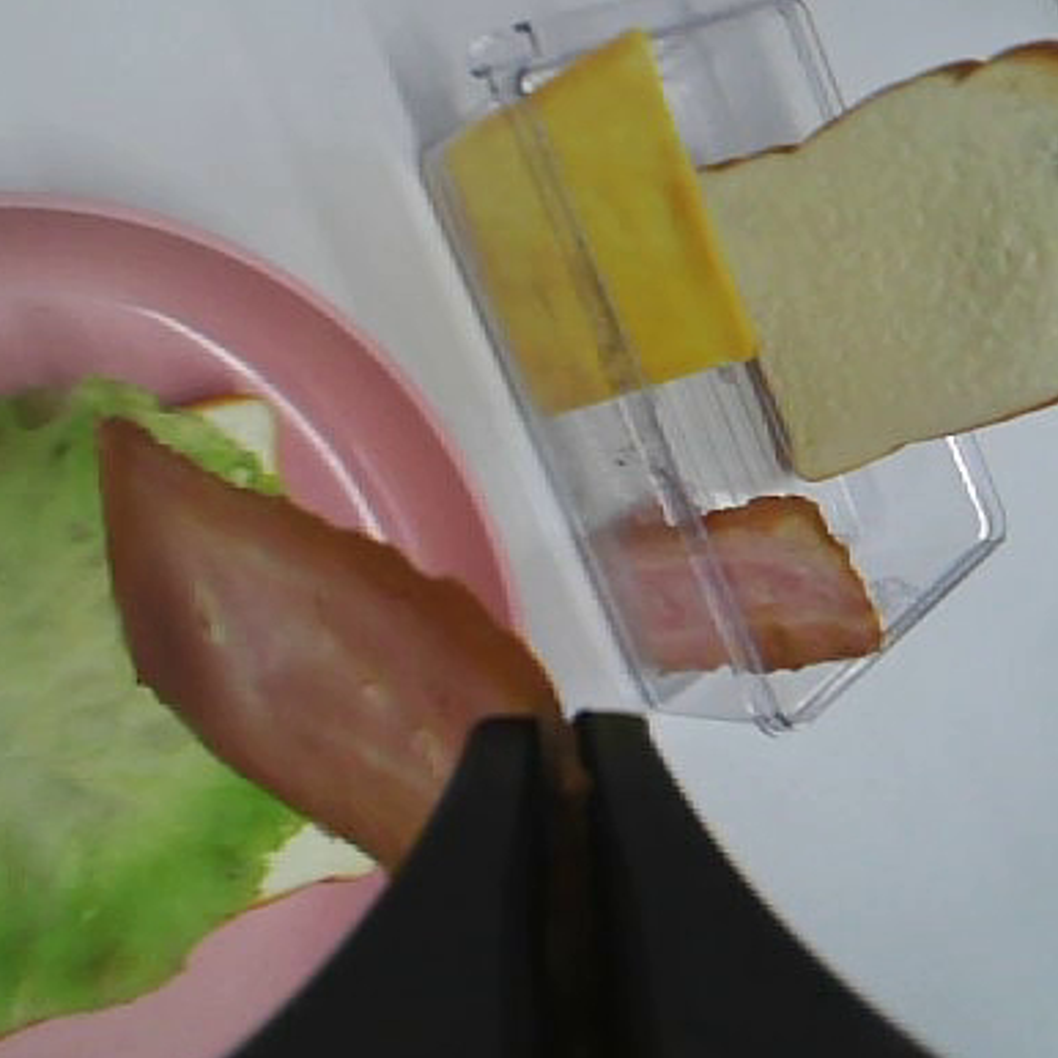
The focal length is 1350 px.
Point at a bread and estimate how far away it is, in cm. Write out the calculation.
Location: (971, 248)
Edge pixels: (907, 80), (1017, 413)
Size in the image = sqrt((1017 - 907)**2 + (413 - 80)**2) = 351 px
True size ~ 9.9 cm
Distance from the camera = focal length * true size / size in the image = 1350 * 9.9 / 351 = 38.1 cm
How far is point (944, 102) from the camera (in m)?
0.377
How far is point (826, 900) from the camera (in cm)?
42.3
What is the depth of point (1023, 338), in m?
0.381
